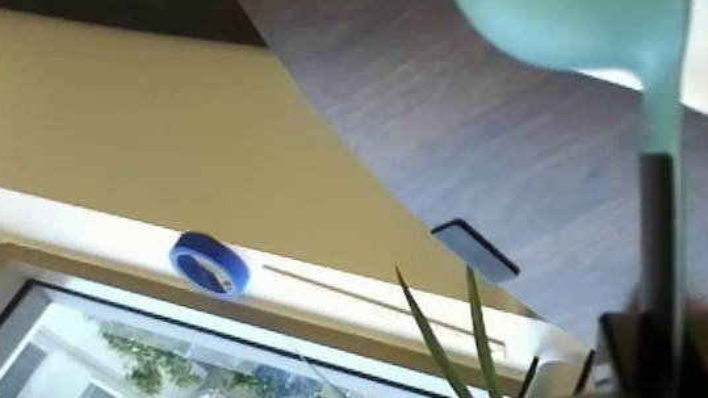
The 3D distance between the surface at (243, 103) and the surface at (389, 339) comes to 36.6 centimetres.
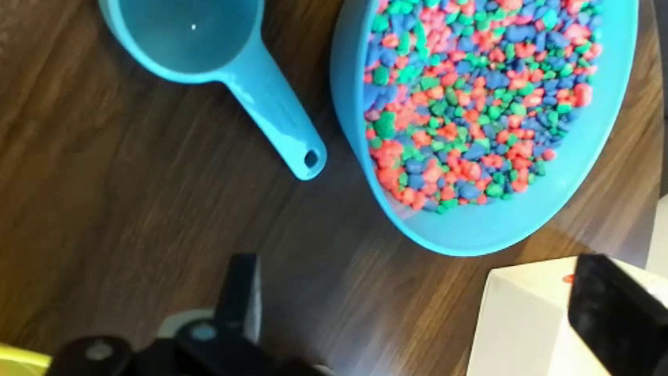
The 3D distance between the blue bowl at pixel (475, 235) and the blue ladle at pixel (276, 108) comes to 11.9 centimetres.
